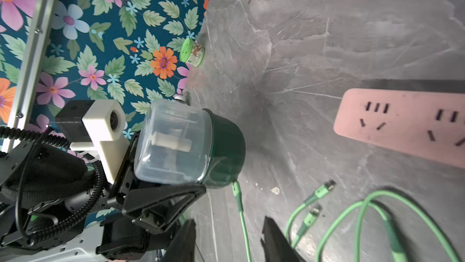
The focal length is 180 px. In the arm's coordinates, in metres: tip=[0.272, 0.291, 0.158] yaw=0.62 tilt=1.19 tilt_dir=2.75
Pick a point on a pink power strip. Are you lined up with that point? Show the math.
Pink power strip: at (417, 123)
Going straight down, the gripper lands at: (343, 223)
Offset right in the image ≈ 0.077 m
Offset up in the image ≈ 0.064 m
Image right, in the arm's axes = (cos(yaw), sin(yaw)) = (cos(0.62), sin(0.62)) = (0.814, 0.581)
Image up, in the arm's axes = (-sin(yaw), cos(yaw)) = (-0.581, 0.814)
Move = offset right · image right + offset up · image up = 0.077 · (0.814, 0.581) + 0.064 · (-0.581, 0.814) = (0.025, 0.097) m
Goal = tip + move = (0.272, 0.291) + (0.025, 0.097) = (0.297, 0.388) m
Length of the move = √(0.025² + 0.097²) = 0.100 m
Lined up (within 0.02 m)? 0.100 ≥ 0.02, so no
